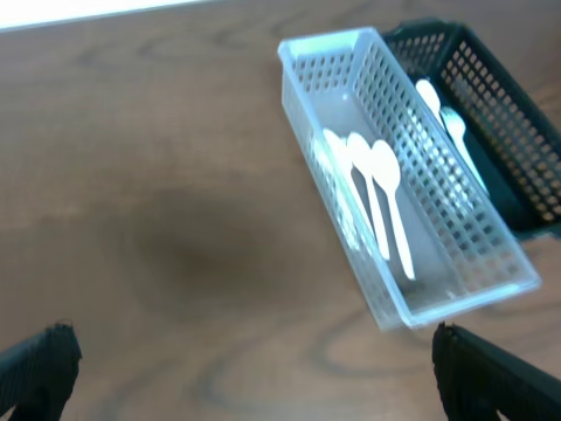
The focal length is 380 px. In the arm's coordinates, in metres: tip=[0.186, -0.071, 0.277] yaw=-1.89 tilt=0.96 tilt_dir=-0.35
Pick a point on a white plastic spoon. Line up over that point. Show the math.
White plastic spoon: pixel (359, 147)
Spot straight below the gripper: (232, 399)
Offset right in the image ~ 0.147 m
Offset up in the image ~ 0.282 m
Image right, in the arm's axes = (cos(yaw), sin(yaw)) = (cos(-1.89), sin(-1.89)) = (-0.314, -0.949)
Image up, in the arm's axes = (-sin(yaw), cos(yaw)) = (0.949, -0.314)
Move = offset right * image right + offset up * image up = 0.147 * (-0.314, -0.949) + 0.282 * (0.949, -0.314) = (0.221, -0.228) m
New position = tip + move = (0.186, -0.071) + (0.221, -0.228) = (0.407, -0.299) m
Distance to move = sqrt(0.221**2 + (-0.228)**2) = 0.318 m
Lined up before the move (within 0.02 m)? 0.318 >= 0.02, so no
